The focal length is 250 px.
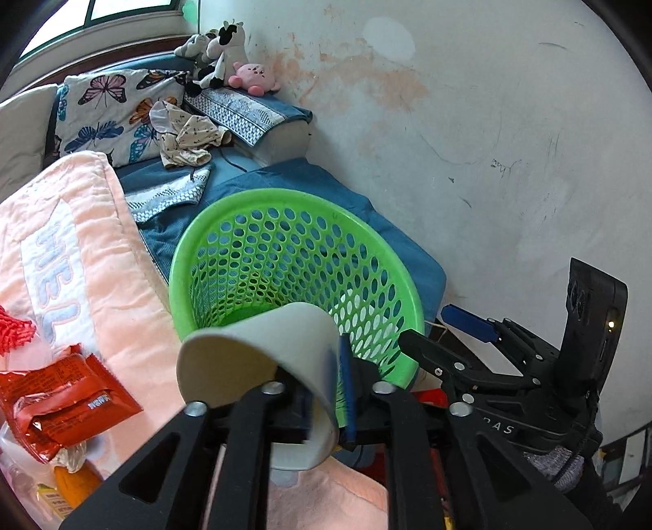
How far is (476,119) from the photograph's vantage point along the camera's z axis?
1.723ft

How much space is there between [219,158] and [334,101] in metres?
0.471

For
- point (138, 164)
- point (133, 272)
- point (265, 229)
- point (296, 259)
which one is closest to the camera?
point (133, 272)

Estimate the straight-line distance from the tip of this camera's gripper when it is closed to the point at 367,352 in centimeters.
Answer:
21.1

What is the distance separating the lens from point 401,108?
0.642 m

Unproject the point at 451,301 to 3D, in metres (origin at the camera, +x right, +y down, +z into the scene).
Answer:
(0.498, 0.094, 0.899)

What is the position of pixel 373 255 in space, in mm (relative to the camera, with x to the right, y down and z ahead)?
(65, -29, 336)

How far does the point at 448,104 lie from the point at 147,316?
0.839 meters

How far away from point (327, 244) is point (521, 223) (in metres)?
0.673

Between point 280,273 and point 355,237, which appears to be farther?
point 280,273

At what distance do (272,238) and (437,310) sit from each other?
2.013 feet

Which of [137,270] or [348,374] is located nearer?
[348,374]

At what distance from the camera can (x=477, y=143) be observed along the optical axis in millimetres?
566

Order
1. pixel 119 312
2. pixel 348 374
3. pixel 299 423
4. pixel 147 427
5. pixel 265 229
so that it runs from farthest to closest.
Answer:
pixel 265 229, pixel 119 312, pixel 147 427, pixel 348 374, pixel 299 423

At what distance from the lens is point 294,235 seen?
13.75 inches

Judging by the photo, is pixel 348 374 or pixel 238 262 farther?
pixel 238 262

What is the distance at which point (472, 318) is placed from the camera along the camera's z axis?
0.640 feet

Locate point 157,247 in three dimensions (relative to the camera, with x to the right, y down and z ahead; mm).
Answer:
(-424, -76, 529)

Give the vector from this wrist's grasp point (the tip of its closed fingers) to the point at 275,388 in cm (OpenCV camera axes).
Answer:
(-1.6, 0.3, -5.3)

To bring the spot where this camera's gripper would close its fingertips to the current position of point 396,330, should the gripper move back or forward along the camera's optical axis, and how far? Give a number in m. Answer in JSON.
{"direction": "forward", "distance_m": 0.167}

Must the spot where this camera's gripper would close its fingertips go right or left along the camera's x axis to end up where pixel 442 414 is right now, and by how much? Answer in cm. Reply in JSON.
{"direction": "right", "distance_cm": 3.9}

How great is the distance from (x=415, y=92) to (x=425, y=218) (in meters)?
0.434

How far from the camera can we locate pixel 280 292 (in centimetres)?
43.5

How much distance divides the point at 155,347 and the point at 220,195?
24.59 inches

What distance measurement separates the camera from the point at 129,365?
0.472 feet

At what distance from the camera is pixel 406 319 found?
0.289m

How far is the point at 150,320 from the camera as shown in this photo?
169 millimetres
